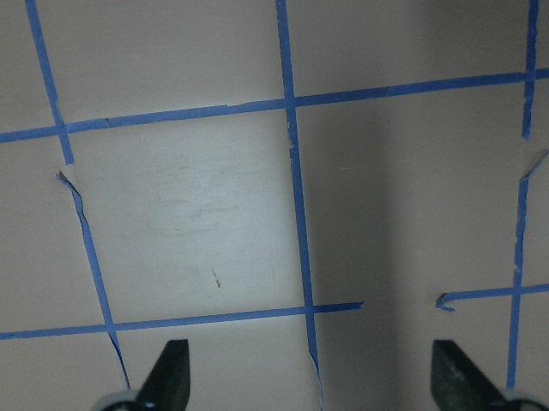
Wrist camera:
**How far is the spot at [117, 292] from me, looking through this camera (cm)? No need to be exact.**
Close to 47 centimeters.

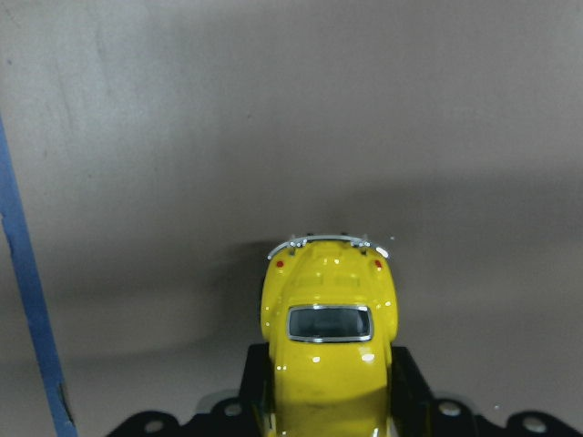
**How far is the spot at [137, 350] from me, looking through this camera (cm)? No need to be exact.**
Close to 18 centimeters.

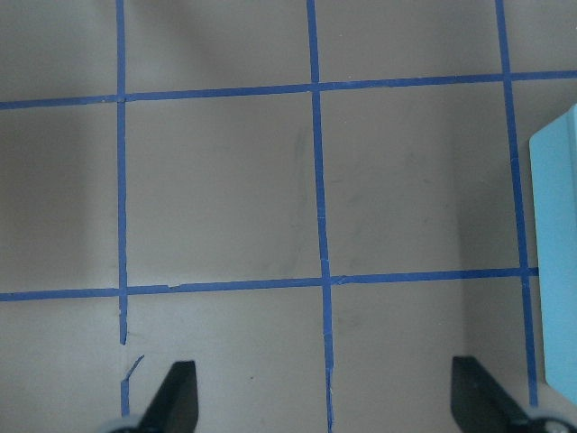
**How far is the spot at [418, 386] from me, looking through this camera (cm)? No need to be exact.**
Close to 49 centimeters.

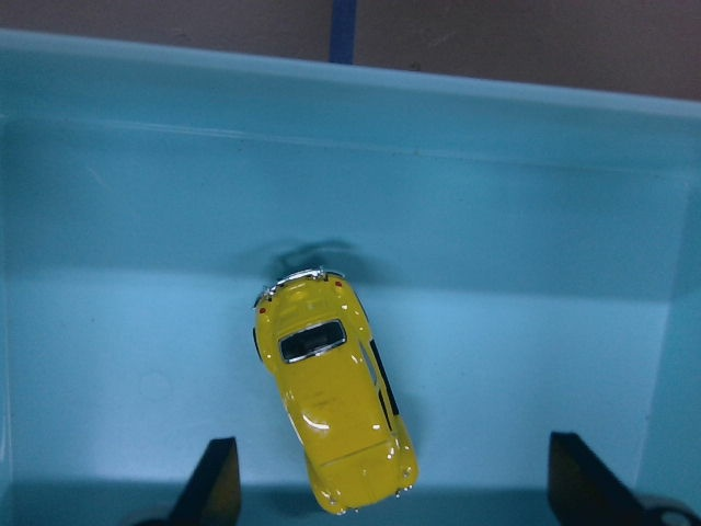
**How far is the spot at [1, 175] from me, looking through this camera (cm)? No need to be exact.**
Close to 20 centimeters.

